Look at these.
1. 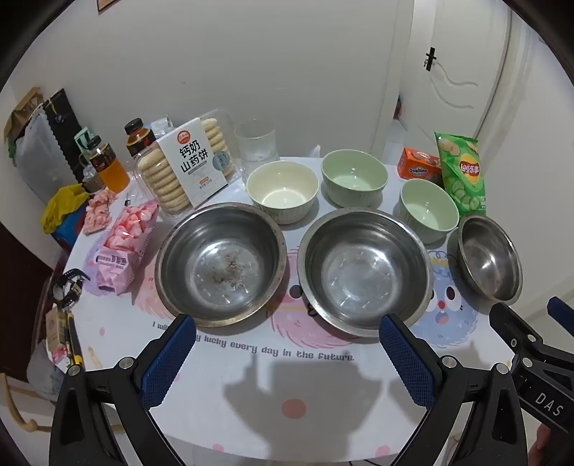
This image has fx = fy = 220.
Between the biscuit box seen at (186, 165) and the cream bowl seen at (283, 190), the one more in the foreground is the biscuit box.
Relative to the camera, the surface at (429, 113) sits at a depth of 122.4 centimeters.
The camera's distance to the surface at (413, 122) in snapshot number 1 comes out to 152.7 centimeters.
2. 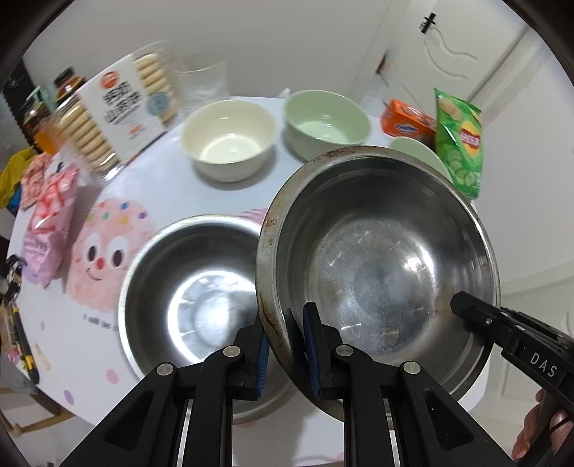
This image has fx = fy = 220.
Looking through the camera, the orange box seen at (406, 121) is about 28.8 centimeters away.
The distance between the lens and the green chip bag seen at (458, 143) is 23.6 centimeters.
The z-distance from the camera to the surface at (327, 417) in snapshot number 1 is 21.5 centimeters.
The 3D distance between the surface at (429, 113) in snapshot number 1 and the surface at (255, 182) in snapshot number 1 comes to 176.7 centimeters.
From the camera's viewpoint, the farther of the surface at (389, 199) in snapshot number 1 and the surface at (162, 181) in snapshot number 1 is the surface at (389, 199) in snapshot number 1.
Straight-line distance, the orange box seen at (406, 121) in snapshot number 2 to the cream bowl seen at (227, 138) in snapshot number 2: 29.2 centimeters.
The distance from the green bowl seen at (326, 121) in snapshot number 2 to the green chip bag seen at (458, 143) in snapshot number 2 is 21.8 centimeters.
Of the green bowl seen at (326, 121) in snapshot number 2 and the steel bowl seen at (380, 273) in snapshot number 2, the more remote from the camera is the green bowl.
